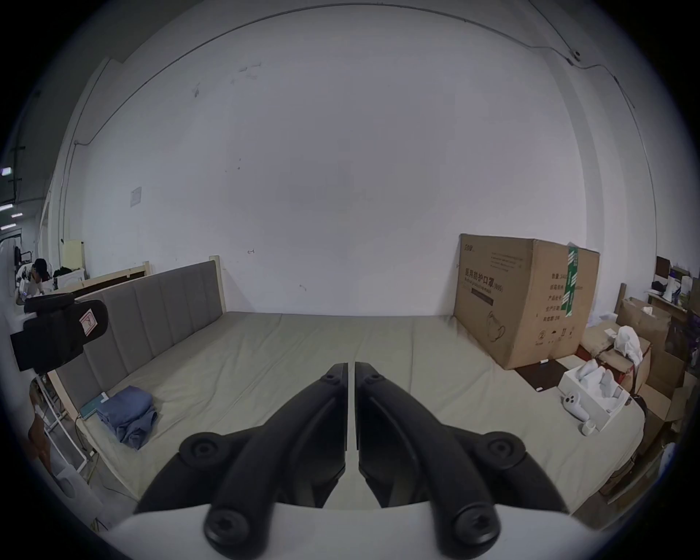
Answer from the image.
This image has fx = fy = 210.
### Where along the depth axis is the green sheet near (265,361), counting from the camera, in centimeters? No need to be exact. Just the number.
73

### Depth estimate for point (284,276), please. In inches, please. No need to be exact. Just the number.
47

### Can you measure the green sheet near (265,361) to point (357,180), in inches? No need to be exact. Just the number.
39

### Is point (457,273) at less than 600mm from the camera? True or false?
false

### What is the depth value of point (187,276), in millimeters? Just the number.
892

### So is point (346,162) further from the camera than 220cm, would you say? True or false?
false

